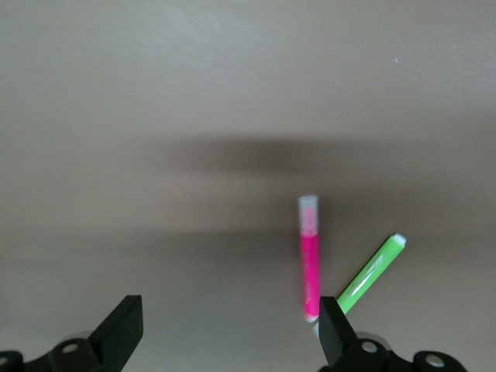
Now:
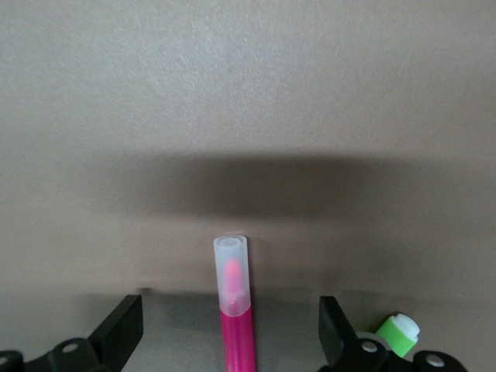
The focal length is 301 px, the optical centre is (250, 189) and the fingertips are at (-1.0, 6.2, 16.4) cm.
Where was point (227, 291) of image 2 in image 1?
[307, 224]
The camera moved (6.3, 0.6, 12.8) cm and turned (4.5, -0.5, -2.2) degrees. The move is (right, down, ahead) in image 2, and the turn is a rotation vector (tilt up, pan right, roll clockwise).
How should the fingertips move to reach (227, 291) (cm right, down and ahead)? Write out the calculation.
Same point in image 1: (307, 224)
Lens distortion: small
Without the rotation = (307, 224) rotated by (-4.5, 0.5, 2.2) degrees = (309, 251)
Disparity in x = 309 − 227 = 82 px
Pixels from centre = 309 − 250 = 59 px
Depth = (focal length × move right − pixels from centre × move ahead) / disparity = (301 × 6.3 − 59 × 12.8) / 82 = (1896.3 − 755.2) / 82 = 1141.1 / 82 = 13.9 cm
Right of the camera = (x − centre x) × depth / focal length = (227 − 250) × 13.9 / 301 = -1.1 cm
Down from the camera = (y − centre y) × depth / focal length = (291 − 189) × 13.9 / 301 = 4.7 cm
Offset = (right, down, depth) − fingertips = (-1.1, 4.7, 13.9) − (-1.0, 6.2, 16.4) = (-0.1, -1.5, -2.5) cm
Between the fingers? maybe
